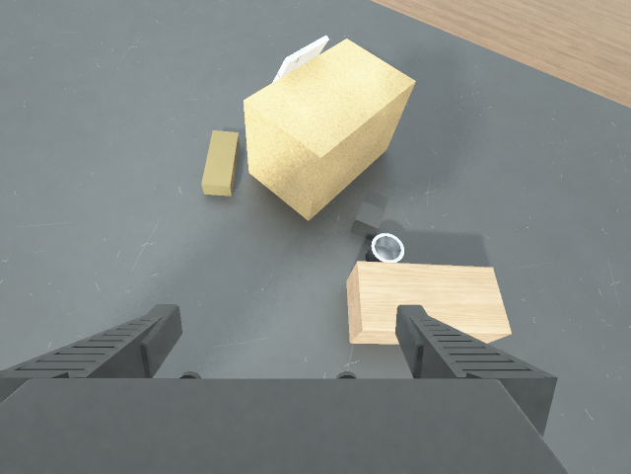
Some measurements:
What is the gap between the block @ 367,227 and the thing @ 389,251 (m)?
0.005
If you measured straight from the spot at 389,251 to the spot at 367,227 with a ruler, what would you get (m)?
0.033
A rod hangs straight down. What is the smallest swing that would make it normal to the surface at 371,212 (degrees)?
0
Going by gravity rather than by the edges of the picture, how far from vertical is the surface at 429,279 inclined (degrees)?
90
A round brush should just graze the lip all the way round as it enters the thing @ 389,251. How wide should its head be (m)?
0.024
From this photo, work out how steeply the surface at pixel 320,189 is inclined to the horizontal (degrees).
90
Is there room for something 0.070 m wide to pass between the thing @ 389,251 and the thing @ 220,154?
yes
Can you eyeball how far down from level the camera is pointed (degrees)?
60
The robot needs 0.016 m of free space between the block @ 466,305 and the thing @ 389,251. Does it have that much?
no
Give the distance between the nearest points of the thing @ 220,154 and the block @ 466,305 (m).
0.143
